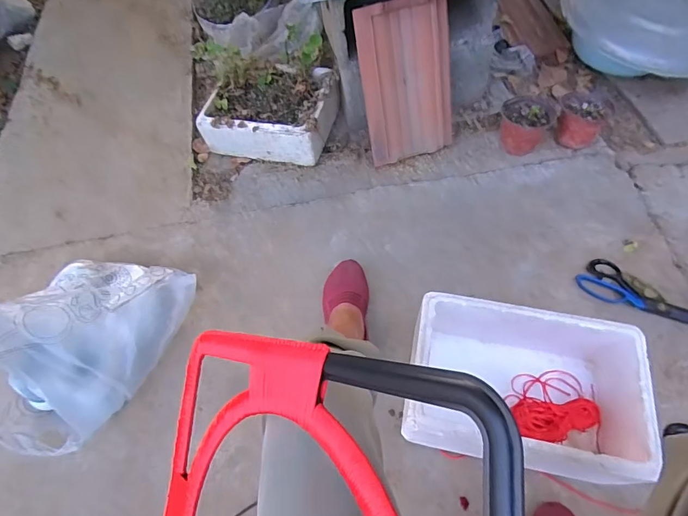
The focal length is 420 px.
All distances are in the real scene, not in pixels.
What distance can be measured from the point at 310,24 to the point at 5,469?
1.246 m

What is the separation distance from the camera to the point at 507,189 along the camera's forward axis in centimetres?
98.8

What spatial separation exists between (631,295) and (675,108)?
0.638 meters

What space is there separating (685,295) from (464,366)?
0.496 m

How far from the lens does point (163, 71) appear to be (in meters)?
1.281

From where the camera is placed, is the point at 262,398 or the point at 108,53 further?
the point at 108,53

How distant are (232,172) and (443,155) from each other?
54.2cm

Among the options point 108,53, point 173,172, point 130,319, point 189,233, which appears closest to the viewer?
point 130,319

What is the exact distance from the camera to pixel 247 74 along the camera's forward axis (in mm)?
1112

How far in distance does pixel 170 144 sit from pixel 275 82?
0.320m

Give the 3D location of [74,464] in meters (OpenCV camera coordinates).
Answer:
(-0.477, 0.365, 0.752)

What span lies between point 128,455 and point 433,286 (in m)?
0.650

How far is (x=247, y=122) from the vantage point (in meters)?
1.019

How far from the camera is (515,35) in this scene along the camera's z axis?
1.323m

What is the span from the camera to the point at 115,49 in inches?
53.14

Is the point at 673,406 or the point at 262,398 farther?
the point at 673,406

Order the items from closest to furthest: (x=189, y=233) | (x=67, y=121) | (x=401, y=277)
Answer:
(x=401, y=277), (x=189, y=233), (x=67, y=121)

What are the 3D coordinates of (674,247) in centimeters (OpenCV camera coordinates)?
(69.8, -2.2, 89.7)

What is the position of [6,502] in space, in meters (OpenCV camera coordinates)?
(-0.574, 0.416, 0.722)

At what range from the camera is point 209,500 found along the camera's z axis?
696mm

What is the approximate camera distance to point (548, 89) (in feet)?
3.982

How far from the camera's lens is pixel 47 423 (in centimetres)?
79.0

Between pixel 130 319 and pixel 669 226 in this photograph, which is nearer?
pixel 130 319
